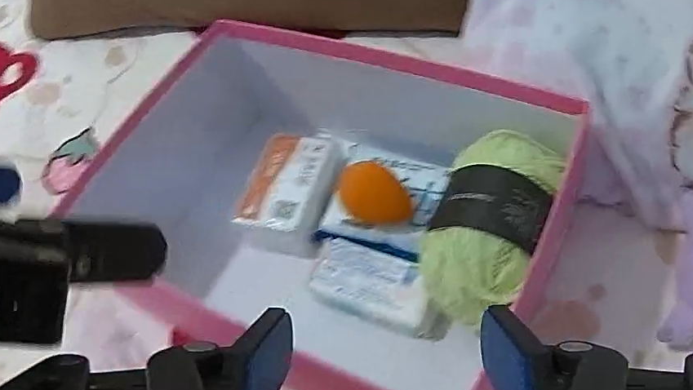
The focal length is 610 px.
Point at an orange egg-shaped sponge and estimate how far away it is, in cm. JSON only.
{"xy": [375, 194], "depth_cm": 40.0}
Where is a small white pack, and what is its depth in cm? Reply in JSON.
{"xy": [366, 276], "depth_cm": 39.7}
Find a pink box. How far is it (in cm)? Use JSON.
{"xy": [330, 374], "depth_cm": 27.7}
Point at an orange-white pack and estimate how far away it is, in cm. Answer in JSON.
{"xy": [285, 190], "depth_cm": 43.5}
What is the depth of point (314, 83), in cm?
45.7
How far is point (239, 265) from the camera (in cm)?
44.0
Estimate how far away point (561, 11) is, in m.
0.383
